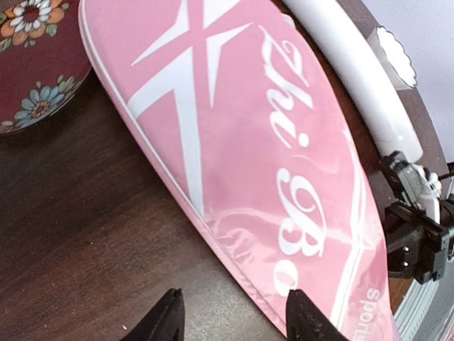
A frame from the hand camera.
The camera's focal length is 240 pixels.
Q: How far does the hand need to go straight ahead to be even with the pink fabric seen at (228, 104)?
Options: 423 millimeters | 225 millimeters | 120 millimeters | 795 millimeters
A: 120 millimeters
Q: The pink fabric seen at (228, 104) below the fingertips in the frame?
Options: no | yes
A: no
